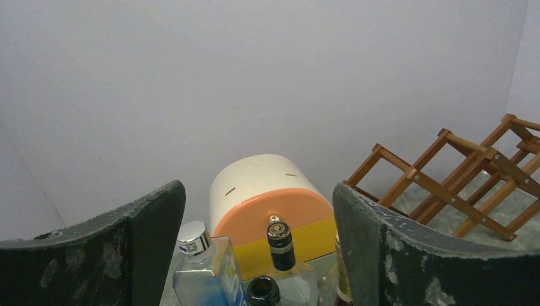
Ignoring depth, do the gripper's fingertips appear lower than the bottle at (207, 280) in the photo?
No.
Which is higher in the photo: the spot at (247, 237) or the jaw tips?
The jaw tips.
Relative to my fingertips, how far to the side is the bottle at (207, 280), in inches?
Left 2.3 inches.
